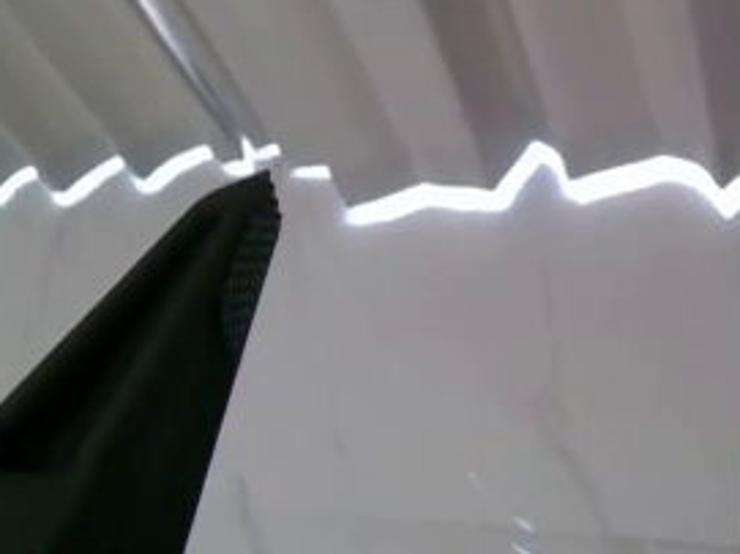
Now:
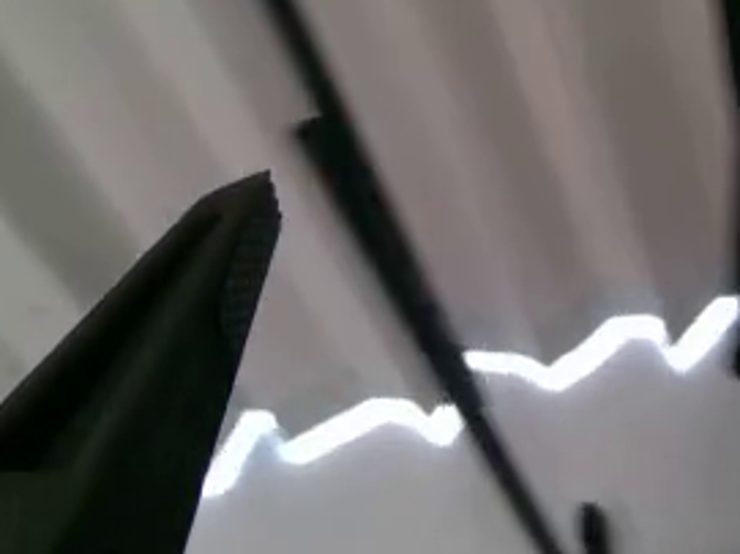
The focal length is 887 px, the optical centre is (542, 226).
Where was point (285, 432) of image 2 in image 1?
[567, 171]
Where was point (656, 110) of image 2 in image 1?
out of view
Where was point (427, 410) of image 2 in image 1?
[719, 177]
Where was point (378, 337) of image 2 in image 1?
[692, 90]
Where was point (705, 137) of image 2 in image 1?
out of view
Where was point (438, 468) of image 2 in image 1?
[723, 234]
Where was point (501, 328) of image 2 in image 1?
out of view
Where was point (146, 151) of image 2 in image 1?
out of view
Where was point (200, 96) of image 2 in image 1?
out of view
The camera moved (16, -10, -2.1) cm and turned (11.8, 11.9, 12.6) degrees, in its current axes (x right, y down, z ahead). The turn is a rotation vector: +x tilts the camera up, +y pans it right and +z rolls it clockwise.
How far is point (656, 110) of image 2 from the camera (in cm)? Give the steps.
Match in image 1: out of view, so can't triangulate
Estimated depth ≈ 106.8 cm
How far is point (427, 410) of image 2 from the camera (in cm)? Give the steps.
Match in image 1: (719, 177)
Lens distortion: small
Without the rotation = (719, 177) rotated by (-11.8, -11.9, -12.6) degrees = (539, 342)
Disparity in x = 539 - 427 = 112 px
Pixels from centre = 539 - 542 = -3 px
Depth = (focal length * move right - pixels from centre * move ahead) / disparity = (887 * 16 - (-3) * (-2.1)) / 112 = (14192 - 6.3) / 112 = 14185.7 / 112 = 126.7 cm
